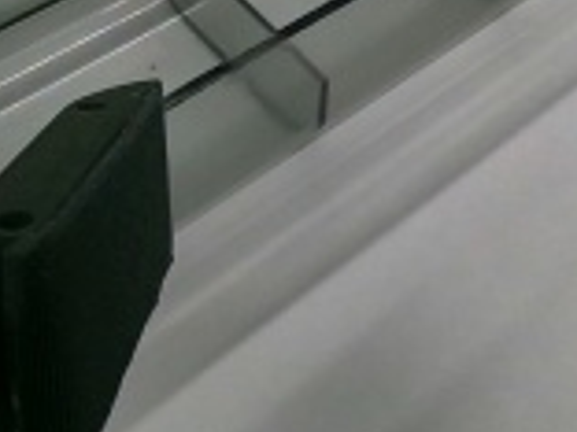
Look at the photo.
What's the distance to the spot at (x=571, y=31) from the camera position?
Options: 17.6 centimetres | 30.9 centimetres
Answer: 17.6 centimetres
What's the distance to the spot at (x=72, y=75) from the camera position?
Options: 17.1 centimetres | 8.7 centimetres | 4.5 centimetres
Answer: 17.1 centimetres
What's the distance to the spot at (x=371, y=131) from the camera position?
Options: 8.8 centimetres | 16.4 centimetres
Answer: 16.4 centimetres
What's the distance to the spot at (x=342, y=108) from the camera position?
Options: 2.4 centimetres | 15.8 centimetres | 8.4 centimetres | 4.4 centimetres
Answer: 15.8 centimetres
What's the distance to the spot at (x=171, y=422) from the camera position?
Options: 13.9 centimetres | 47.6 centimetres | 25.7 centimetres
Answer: 13.9 centimetres
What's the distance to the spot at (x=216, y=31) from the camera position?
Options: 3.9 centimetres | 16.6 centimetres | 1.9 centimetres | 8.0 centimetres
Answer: 16.6 centimetres
